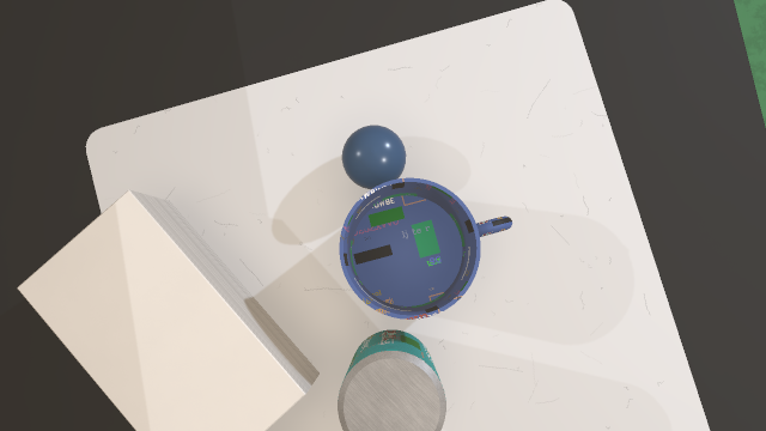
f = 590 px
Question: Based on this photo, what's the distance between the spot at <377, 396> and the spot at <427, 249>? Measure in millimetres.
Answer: 150 mm.

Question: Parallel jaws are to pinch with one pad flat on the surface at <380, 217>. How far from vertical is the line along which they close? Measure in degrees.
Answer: 0 deg.

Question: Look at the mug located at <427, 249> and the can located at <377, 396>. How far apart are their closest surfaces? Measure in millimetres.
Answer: 17 mm.

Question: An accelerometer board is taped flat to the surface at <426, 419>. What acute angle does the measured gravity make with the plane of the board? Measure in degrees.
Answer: 90 deg.

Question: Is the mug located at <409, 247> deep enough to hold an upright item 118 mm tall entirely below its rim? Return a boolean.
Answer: False

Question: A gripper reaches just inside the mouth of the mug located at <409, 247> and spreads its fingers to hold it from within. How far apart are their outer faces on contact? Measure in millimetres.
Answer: 89 mm.

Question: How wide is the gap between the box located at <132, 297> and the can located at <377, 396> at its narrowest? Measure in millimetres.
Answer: 25 mm.

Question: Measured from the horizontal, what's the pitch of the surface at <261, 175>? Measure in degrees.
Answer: 0 deg.

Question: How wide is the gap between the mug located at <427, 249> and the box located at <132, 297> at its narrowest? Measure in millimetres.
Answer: 71 mm.

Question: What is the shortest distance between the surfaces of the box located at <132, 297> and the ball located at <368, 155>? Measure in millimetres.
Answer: 122 mm.

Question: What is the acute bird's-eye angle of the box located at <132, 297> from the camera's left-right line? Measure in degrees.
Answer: 48 deg.

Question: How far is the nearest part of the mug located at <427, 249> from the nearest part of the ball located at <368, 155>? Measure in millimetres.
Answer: 5 mm.

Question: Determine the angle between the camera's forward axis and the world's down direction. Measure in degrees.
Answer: 5 deg.

